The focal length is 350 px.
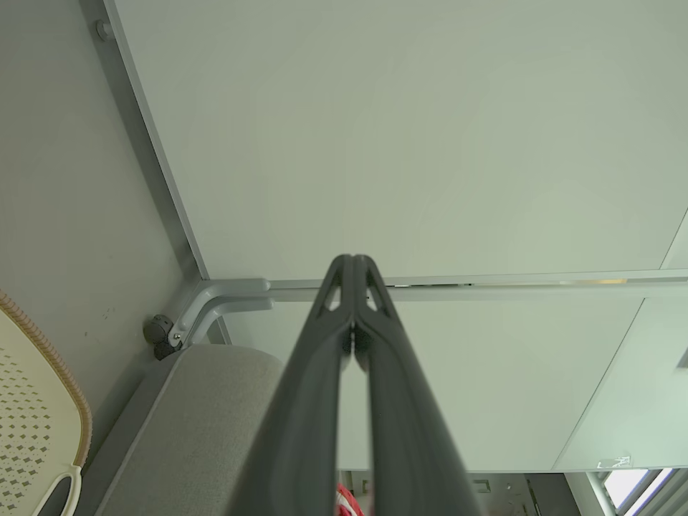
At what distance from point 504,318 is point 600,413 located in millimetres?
632

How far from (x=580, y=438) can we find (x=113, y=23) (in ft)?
6.03

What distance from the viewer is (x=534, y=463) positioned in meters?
1.40

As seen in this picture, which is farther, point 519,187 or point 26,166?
point 519,187

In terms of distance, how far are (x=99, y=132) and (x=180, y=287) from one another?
421 mm

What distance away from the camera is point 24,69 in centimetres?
49.8

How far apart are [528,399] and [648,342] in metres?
0.39

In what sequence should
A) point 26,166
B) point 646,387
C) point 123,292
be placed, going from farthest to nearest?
point 646,387, point 123,292, point 26,166

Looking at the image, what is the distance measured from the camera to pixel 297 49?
60.7 cm

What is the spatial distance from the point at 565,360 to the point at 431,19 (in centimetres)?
100.0

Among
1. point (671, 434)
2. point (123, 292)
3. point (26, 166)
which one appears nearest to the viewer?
point (26, 166)

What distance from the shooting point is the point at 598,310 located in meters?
0.93

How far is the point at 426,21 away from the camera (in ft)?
1.87

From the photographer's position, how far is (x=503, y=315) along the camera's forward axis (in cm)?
95.7

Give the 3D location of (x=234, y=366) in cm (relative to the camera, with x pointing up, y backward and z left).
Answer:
(-21.9, -71.2, 21.9)

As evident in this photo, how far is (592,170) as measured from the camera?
70.4 cm

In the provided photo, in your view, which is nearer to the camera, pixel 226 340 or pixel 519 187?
pixel 519 187

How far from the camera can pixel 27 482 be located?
39.9cm

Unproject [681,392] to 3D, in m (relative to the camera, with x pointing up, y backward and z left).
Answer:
(-0.447, -1.124, -1.116)

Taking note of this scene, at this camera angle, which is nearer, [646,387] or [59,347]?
[59,347]

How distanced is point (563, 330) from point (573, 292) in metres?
0.14

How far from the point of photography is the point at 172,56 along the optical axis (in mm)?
622

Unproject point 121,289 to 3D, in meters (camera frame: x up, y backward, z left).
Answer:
(-0.065, -0.711, 0.454)
